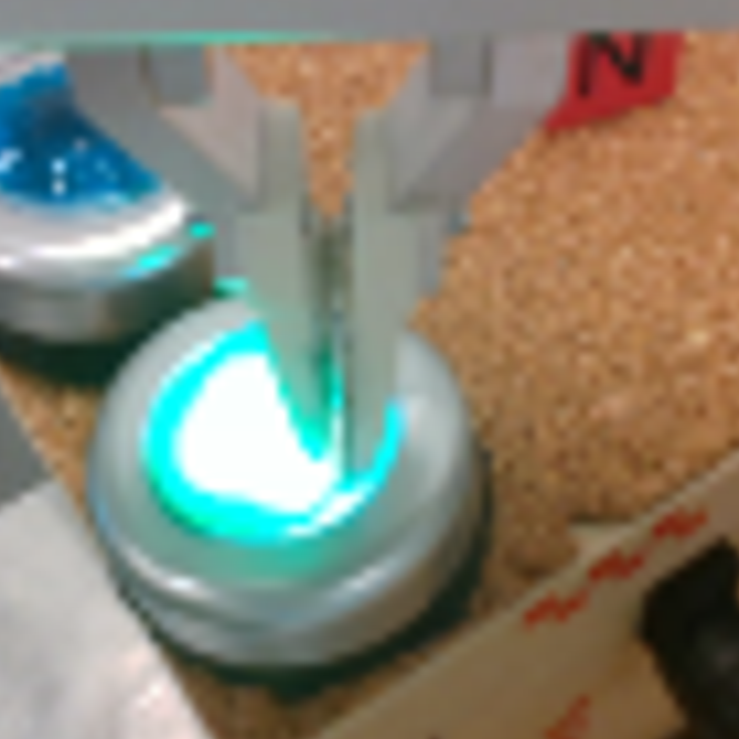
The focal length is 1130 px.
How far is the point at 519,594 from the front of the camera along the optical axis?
8.11 inches

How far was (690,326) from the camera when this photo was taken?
9.33 inches

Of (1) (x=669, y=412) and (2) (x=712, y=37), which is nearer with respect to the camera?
(1) (x=669, y=412)

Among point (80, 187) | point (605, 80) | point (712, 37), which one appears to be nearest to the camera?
point (80, 187)

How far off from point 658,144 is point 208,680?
0.161 metres

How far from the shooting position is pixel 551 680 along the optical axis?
0.264 meters

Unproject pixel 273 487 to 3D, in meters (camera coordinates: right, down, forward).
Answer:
(-0.015, 0.019, 0.178)

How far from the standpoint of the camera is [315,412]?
181 millimetres

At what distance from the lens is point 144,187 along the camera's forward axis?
0.216m

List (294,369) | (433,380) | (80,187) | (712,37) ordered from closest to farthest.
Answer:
1. (294,369)
2. (433,380)
3. (80,187)
4. (712,37)

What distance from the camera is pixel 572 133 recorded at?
0.273 meters

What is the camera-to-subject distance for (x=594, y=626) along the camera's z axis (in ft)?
0.818

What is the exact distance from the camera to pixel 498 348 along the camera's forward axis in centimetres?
23.8

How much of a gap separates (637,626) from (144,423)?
0.146 m

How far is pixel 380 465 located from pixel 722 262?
108 mm

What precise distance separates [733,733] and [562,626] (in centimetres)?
5.6

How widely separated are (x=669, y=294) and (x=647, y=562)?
57 millimetres

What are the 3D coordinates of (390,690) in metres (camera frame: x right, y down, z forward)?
(0.004, 0.057, 0.199)

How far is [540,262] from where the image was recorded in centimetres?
25.1

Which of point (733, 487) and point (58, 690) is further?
point (58, 690)

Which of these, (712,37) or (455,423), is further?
(712,37)

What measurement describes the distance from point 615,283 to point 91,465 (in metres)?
0.121

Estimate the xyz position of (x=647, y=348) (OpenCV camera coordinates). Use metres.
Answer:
(0.058, -0.004, 0.235)
